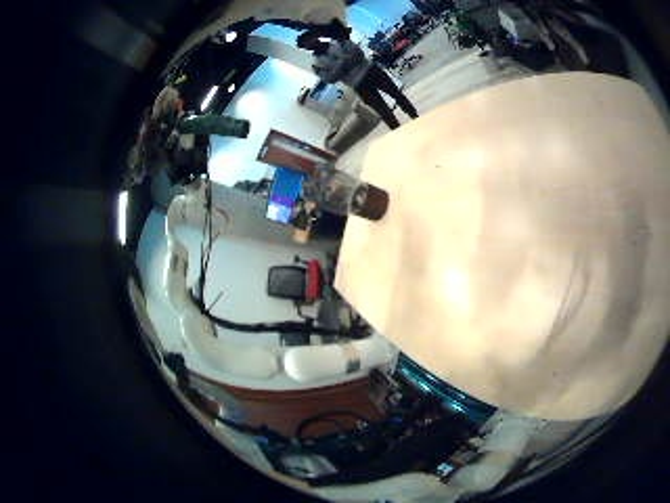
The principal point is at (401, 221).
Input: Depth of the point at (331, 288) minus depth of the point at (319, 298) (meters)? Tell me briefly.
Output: It's 0.50 m farther away.
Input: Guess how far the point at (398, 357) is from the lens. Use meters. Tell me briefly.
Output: It's roughly 0.38 m from the lens.
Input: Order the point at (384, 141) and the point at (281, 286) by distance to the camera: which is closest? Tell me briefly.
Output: The point at (384, 141) is closer to the camera.
